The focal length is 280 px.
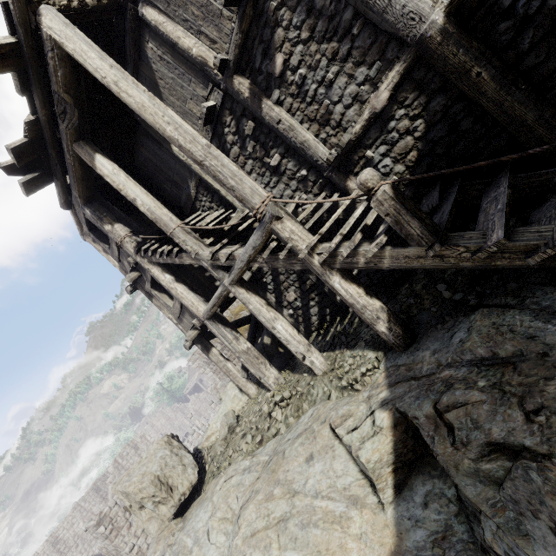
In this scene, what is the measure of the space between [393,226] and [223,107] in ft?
16.6

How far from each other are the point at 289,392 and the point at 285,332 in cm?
170

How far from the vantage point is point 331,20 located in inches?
174

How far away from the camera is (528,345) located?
2.80 metres

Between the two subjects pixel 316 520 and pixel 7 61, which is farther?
pixel 7 61

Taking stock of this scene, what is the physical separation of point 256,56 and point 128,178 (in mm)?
3774

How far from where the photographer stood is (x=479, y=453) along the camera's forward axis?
2564 mm

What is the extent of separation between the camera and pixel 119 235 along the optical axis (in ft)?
26.5

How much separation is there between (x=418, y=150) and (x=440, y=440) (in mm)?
4375

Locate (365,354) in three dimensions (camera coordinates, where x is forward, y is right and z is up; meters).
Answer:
(4.92, 1.54, -1.34)

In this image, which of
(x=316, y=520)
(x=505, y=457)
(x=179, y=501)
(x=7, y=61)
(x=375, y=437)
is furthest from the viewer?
(x=179, y=501)

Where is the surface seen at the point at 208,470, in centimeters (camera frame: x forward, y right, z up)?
(845, -210, -585)

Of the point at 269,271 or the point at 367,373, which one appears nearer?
the point at 367,373

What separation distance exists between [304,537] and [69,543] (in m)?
38.0

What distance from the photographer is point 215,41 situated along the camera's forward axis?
559cm

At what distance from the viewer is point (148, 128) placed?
7719 mm

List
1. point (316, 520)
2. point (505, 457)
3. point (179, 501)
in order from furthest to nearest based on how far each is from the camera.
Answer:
point (179, 501), point (316, 520), point (505, 457)

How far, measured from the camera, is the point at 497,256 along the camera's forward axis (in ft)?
10.00

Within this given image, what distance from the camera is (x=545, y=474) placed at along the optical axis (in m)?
2.09

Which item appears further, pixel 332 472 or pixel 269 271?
pixel 269 271

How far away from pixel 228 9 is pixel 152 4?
1.97m

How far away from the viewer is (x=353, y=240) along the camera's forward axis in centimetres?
389

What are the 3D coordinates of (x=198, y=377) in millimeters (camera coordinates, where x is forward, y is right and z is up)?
(58406, -16701, -20898)
